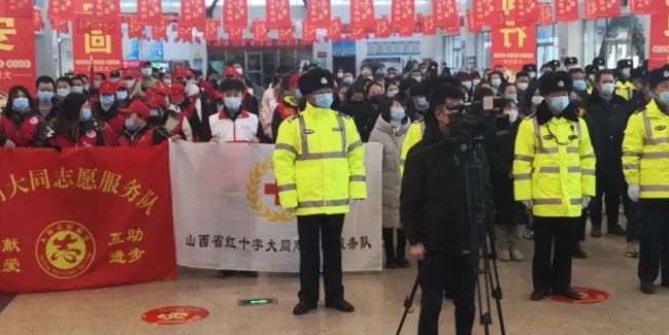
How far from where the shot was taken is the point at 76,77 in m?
10.5

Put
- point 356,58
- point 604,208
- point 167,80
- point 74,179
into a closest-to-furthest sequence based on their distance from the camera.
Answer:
point 74,179, point 604,208, point 167,80, point 356,58

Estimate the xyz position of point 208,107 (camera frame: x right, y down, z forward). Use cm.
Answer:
(-153, -73, 933)

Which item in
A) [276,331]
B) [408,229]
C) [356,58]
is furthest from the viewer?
[356,58]

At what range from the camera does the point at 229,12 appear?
67.7 feet

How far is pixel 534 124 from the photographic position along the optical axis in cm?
530

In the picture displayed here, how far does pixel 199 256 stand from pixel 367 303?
1.56 metres

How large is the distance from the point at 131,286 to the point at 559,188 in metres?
3.28

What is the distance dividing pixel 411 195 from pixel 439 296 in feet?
1.81

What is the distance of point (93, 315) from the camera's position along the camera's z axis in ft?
17.3

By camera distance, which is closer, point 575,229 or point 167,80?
point 575,229

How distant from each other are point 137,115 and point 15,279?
5.22 ft

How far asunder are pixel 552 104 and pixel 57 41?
2990 cm

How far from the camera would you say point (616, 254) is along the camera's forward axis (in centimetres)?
681

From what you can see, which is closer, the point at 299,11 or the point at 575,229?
the point at 575,229

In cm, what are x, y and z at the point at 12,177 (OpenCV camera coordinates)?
(-239, 7, 576)

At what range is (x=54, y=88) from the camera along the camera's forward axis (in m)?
8.62

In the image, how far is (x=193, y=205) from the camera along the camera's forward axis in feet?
20.3

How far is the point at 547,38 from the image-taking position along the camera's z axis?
25222mm

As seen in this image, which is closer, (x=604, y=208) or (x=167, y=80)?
(x=604, y=208)

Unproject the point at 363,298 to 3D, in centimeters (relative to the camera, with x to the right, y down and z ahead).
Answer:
(21, 94, 556)

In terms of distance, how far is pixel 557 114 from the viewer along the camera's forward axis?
5.24 meters

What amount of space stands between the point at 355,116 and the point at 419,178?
13.1 feet
